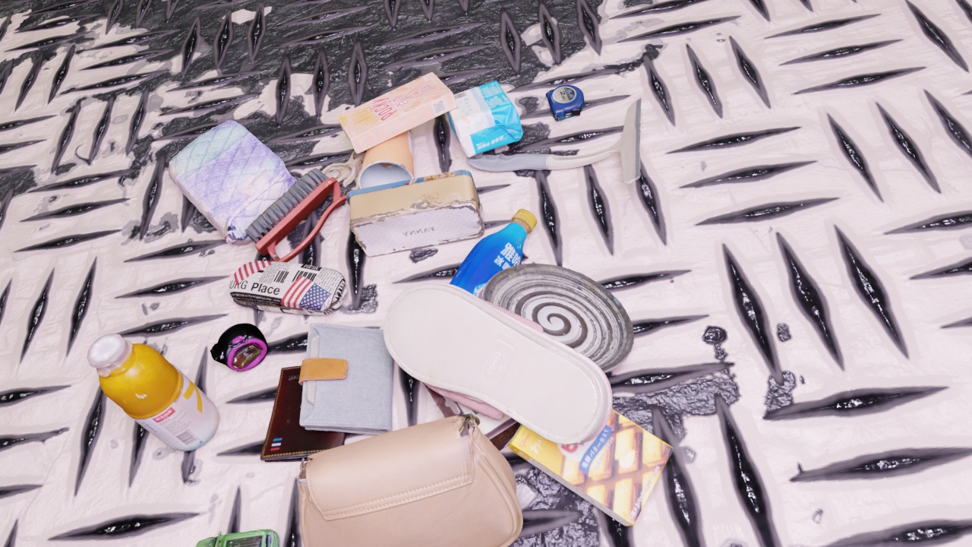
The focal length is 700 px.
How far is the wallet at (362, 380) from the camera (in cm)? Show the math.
Edge pixels: (346, 326), (347, 433)
Actual size ≈ 12.2 cm
Size in pixels = √((347 − 346)² + (433 − 326)²) = 107 px
Distance from the camera = focal length × actual size ÷ size in pixels = 700 × 12.2 ÷ 107 = 79.8 cm
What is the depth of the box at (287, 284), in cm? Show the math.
Edge pixels: (229, 282), (345, 294)
Actual size ≈ 15.2 cm
Size in pixels = √((345 − 229)² + (294 − 282)²) = 117 px
Distance from the camera = focal length × actual size ÷ size in pixels = 700 × 15.2 ÷ 117 = 90.9 cm
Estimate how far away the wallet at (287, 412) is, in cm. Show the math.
Edge pixels: (299, 366), (299, 460)
Actual size ≈ 10.9 cm
Size in pixels = 460 − 366 = 94 px
Distance from the camera = focal length × actual size ÷ size in pixels = 700 × 10.9 ÷ 94 = 81.2 cm
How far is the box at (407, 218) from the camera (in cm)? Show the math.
Edge pixels: (350, 226), (480, 201)
Actual size ≈ 17.3 cm
Size in pixels = √((480 − 350)² + (226 − 201)²) = 132 px
Distance from the camera = focal length × actual size ÷ size in pixels = 700 × 17.3 ÷ 132 = 91.7 cm
